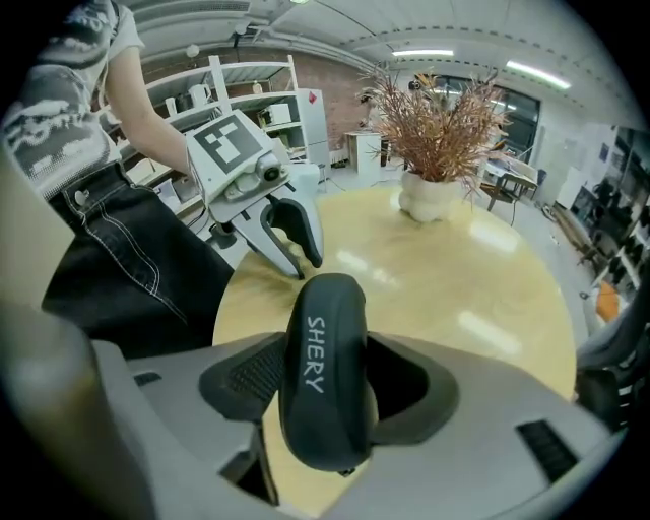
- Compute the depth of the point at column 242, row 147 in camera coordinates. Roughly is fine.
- About 0.12 m.
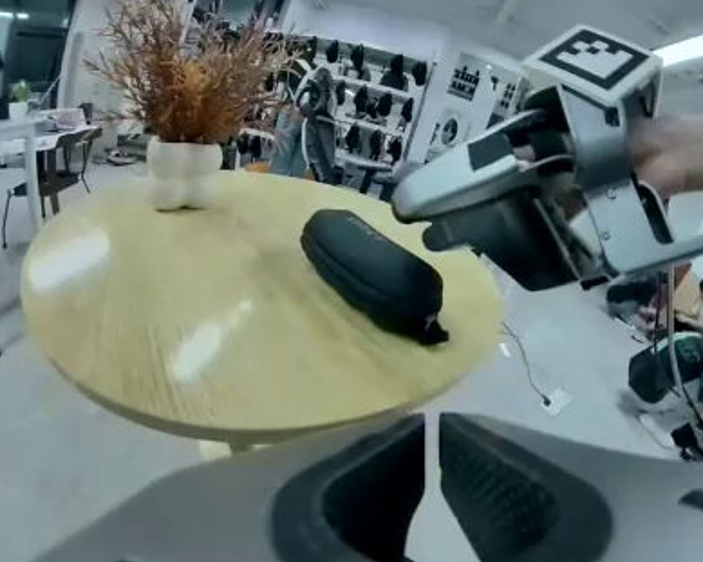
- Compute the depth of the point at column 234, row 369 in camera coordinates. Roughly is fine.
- About 0.16 m.
